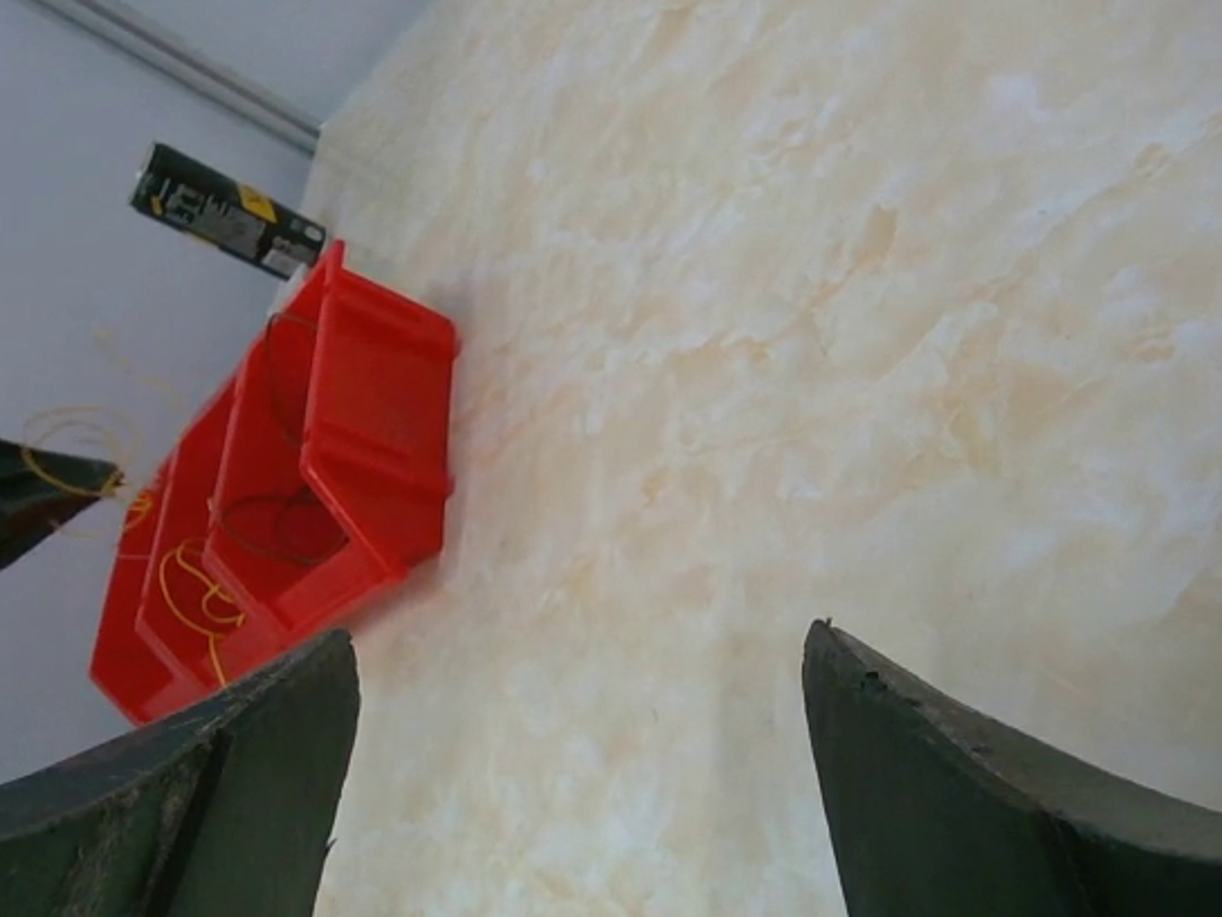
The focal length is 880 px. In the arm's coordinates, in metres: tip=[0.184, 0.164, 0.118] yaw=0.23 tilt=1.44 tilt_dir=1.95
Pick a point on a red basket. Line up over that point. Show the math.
Red basket: at (272, 457)
Where the gripper would land: (935, 753)
Error right in the picture ≈ -0.349 m
Error up in the picture ≈ 0.232 m
Picture right, in the arm's axes = (cos(yaw), sin(yaw)) = (cos(0.23), sin(0.23)) = (0.974, 0.228)
Picture up, in the arm's axes = (-sin(yaw), cos(yaw)) = (-0.228, 0.974)
Move = error right × picture right + error up × picture up = -0.349 × (0.974, 0.228) + 0.232 × (-0.228, 0.974) = (-0.393, 0.146) m
Goal = tip + move = (0.184, 0.164) + (-0.393, 0.146) = (-0.209, 0.310) m
Length of the move = √((-0.393)² + 0.146²) = 0.419 m
Lined up to begin with (within 0.02 m)? 0.419 ≥ 0.02, so no
